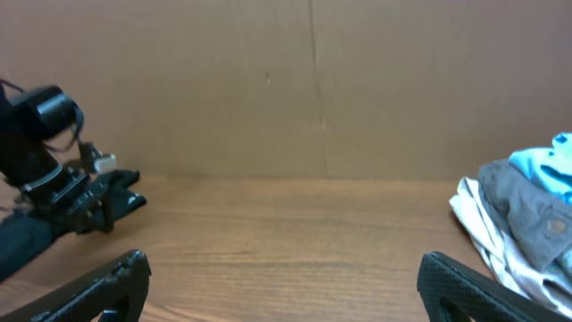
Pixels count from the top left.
Am I, at my fingertips, closer than 0.3 metres to the light blue garment at (542, 164)?

nope

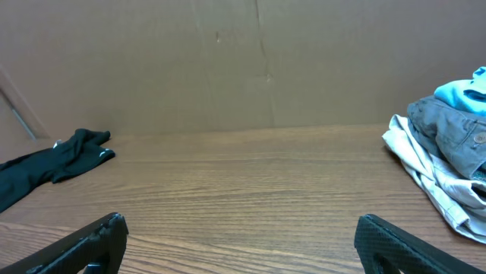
Am I, at my fingertips, closer than 0.2 metres to the light blue garment at (463, 92)?

nope

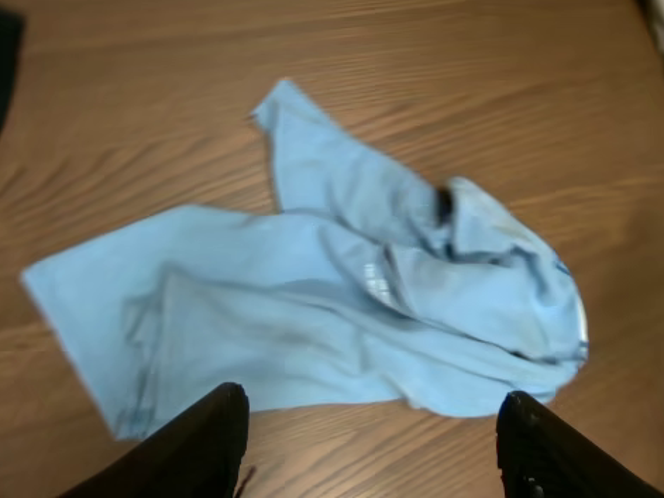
Am I, at my fingertips, closer than 0.4 metres to the light blue garment at (385, 294)?

yep

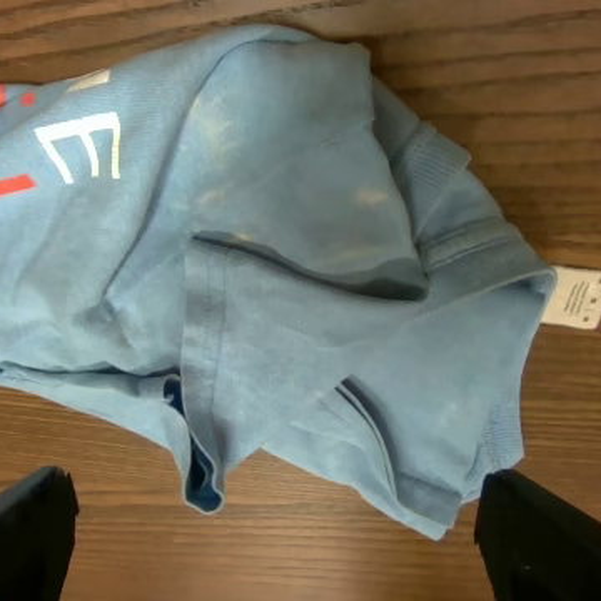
Am I, at my fingertips, closer than 0.08 metres to the light blue garment at (177, 241)?

nope

